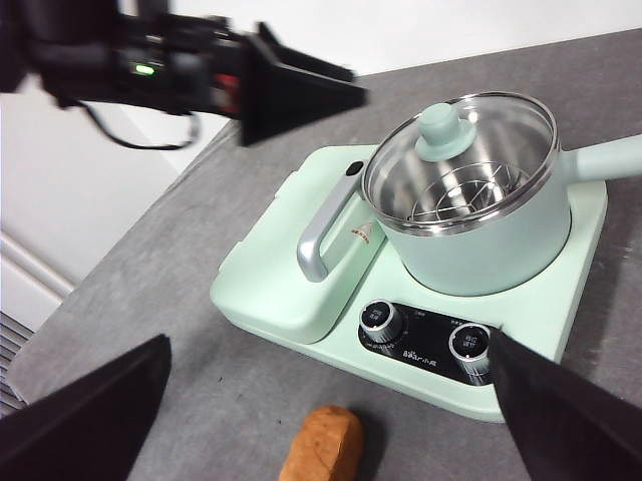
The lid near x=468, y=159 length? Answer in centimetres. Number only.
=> 15.3
